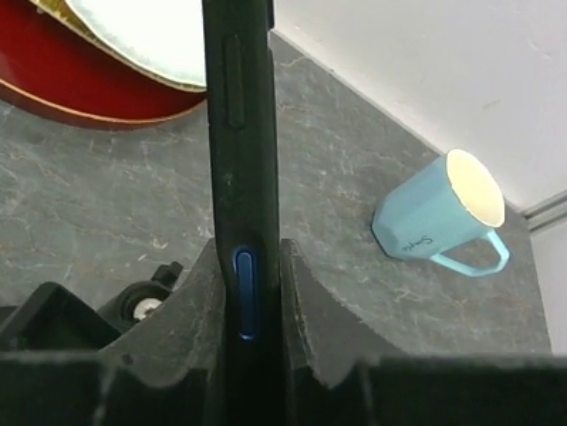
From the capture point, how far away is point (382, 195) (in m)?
0.624

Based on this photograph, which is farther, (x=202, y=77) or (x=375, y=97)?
(x=375, y=97)

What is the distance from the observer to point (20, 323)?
0.492 ft

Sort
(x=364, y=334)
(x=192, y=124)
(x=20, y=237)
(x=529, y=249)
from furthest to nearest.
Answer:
1. (x=529, y=249)
2. (x=192, y=124)
3. (x=20, y=237)
4. (x=364, y=334)

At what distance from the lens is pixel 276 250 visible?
11.0cm

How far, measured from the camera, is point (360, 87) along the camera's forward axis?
72.4 cm

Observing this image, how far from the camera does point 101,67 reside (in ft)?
1.463

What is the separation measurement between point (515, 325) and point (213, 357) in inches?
26.36

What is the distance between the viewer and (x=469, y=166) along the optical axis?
0.544m

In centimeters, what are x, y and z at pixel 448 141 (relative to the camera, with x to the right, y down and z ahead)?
(22.9, -10.1, 77.6)

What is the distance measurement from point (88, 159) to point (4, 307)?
0.419 feet

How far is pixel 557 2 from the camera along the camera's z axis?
605mm

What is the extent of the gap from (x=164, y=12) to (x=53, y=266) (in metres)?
0.246

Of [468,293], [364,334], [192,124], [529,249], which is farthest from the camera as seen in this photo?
[529,249]

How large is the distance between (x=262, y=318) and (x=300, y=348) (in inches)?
1.13

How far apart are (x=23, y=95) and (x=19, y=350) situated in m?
0.271

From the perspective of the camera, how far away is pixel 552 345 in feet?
2.429

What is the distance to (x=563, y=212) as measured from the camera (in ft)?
2.692

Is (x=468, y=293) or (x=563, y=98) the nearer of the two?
(x=468, y=293)

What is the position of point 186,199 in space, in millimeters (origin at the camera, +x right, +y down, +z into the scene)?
(-78, -11, 449)

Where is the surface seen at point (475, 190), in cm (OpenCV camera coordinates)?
(18.5, -2.2, 54.4)

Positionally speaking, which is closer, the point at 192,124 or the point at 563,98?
the point at 192,124
